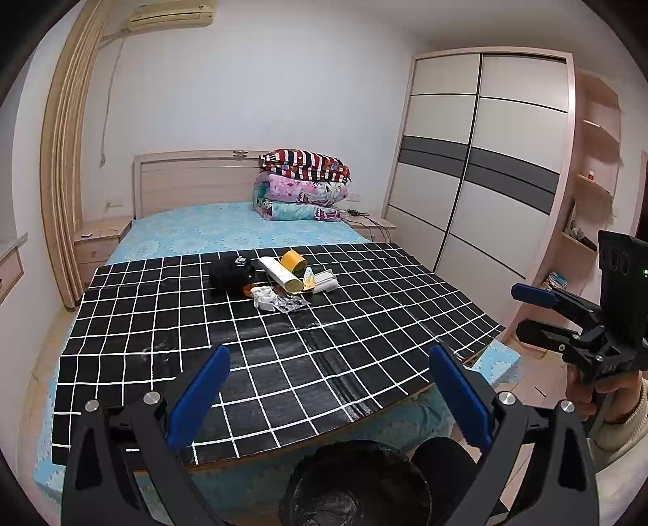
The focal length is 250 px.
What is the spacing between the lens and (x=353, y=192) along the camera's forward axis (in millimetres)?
2341

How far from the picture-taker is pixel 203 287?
1.470 ft

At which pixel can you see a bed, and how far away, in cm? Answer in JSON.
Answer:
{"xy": [227, 230], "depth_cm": 138.1}

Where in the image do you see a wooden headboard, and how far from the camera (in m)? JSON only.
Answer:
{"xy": [194, 181], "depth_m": 1.639}

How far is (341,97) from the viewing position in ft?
5.89

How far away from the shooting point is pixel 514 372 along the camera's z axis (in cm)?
81.5

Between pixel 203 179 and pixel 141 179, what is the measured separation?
528 mm

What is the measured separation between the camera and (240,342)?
35.2 centimetres

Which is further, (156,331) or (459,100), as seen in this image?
(459,100)

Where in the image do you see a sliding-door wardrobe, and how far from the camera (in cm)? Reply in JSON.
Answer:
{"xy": [478, 161], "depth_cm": 155.1}

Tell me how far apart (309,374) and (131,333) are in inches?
11.77

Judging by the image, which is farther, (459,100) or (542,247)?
(459,100)

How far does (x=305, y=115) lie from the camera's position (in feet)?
5.75

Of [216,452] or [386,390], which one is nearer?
[216,452]

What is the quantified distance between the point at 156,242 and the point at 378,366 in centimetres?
133.5

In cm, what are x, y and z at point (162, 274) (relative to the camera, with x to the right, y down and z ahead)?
(-36.4, -0.3, 45.1)

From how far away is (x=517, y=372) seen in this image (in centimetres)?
83.8

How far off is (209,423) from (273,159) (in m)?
1.63

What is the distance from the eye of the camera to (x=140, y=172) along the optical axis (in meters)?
1.36

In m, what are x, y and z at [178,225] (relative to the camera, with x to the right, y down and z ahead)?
(-0.983, -0.330, 1.378)
